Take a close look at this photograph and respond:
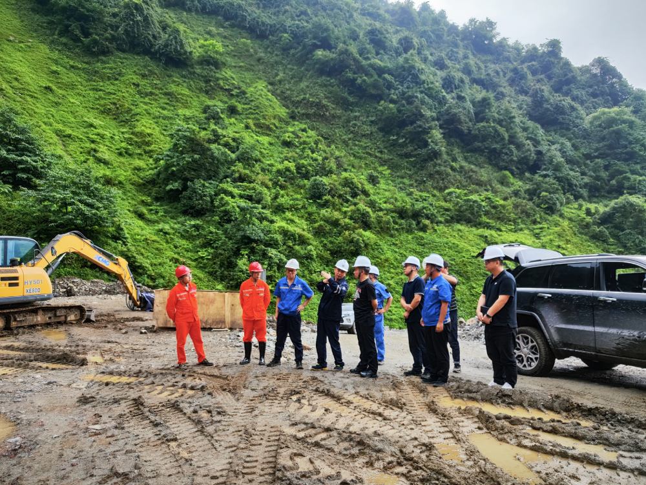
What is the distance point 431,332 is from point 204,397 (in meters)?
3.16

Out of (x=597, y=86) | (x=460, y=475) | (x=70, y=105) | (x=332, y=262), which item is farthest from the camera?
(x=597, y=86)

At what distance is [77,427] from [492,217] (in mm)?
30547

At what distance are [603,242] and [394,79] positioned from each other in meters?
24.7

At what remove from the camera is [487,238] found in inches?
1067

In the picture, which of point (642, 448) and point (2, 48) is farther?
point (2, 48)

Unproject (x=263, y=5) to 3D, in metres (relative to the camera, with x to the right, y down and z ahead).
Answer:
(-8.01, -31.75, 53.47)

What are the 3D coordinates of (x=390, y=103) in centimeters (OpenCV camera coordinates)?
(669, -1374, 3953)

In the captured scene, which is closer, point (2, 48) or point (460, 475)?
point (460, 475)

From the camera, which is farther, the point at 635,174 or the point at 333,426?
the point at 635,174

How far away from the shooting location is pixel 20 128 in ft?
60.7

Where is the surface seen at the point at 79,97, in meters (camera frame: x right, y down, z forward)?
(-16.81, -10.00, 27.48)

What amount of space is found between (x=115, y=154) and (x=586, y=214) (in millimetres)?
36428

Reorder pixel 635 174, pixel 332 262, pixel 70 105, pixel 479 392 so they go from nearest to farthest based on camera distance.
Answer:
pixel 479 392
pixel 332 262
pixel 70 105
pixel 635 174

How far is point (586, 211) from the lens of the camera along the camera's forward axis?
3409 centimetres

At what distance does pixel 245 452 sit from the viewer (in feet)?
10.8

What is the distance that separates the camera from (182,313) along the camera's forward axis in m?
6.68

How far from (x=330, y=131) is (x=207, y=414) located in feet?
114

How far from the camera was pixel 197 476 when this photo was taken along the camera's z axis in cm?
291

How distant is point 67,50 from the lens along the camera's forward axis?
31719 mm

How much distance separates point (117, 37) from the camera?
33.7 m

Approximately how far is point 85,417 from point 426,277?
16.0ft

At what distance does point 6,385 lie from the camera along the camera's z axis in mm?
5590
